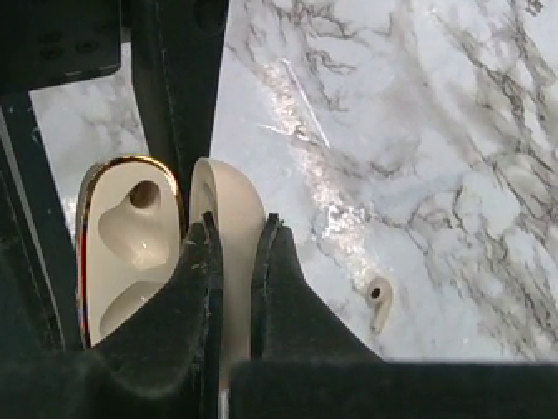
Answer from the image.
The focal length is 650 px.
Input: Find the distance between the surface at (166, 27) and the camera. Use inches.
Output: 5.5 in.
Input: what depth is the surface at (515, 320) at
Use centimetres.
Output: 39.8 cm.
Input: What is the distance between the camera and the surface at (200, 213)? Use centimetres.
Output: 15.2 cm.
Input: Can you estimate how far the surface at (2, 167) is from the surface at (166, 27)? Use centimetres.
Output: 4.7 cm.
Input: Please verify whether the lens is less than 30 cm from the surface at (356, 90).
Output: No.
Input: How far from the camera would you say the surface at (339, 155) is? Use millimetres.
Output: 430 mm.
